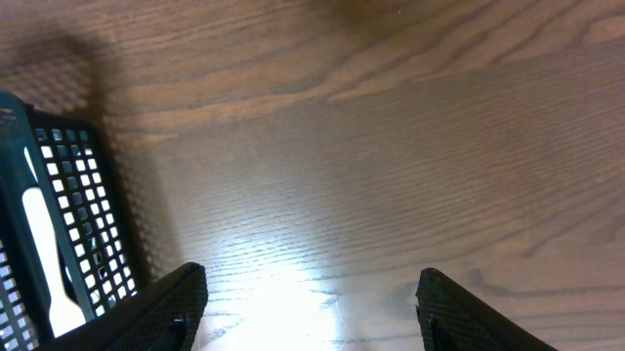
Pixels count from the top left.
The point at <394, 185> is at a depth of 0.29 m.
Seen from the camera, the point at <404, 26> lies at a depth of 0.27 m.
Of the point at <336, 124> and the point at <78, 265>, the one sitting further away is the point at <336, 124>.
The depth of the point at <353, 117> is 0.28 m.
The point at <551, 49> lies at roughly 0.27 m from the camera.
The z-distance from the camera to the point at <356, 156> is 0.28 m.
